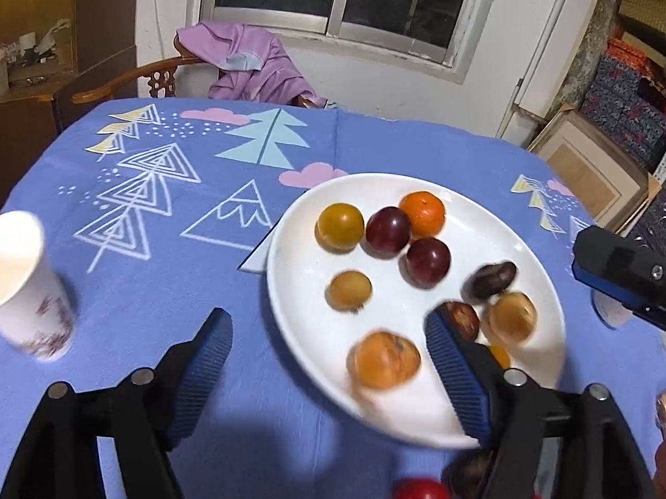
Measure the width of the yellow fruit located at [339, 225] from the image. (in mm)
Approximately 40 mm
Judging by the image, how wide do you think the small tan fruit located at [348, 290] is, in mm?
Approximately 29 mm
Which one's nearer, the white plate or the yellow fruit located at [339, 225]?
The white plate
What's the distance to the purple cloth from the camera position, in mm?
Approximately 829 mm
